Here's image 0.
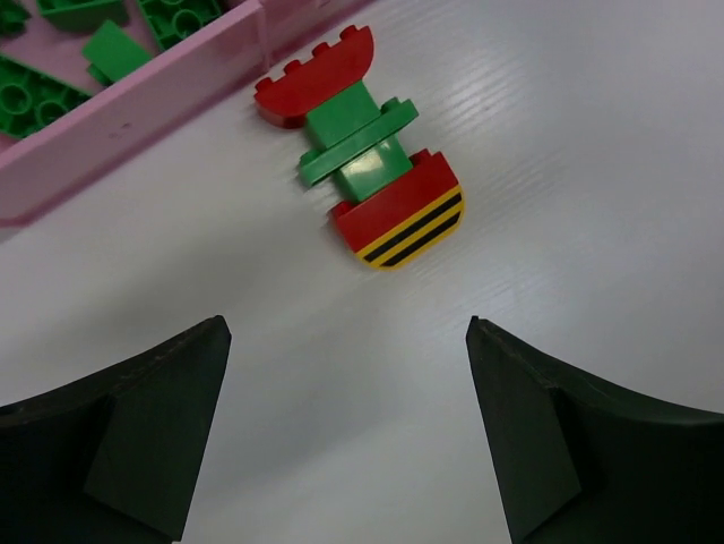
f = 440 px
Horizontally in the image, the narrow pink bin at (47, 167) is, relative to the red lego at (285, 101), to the left.
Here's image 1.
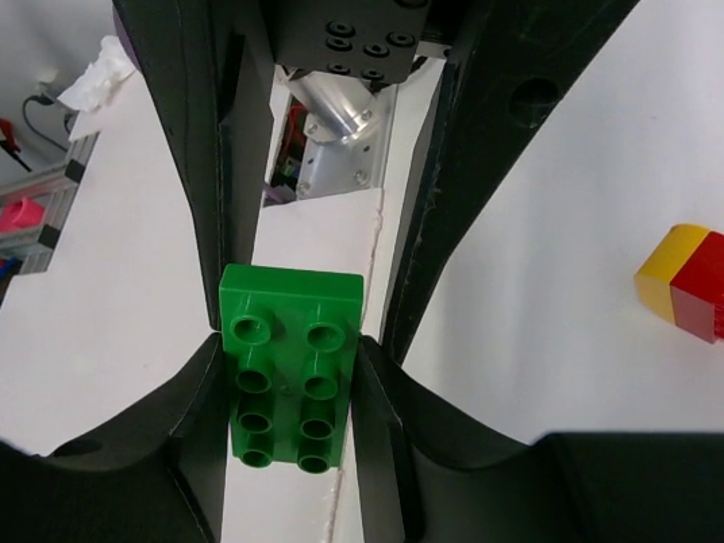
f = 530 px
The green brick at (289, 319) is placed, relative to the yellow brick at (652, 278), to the left in this shot.
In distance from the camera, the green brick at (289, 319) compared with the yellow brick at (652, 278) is closer.
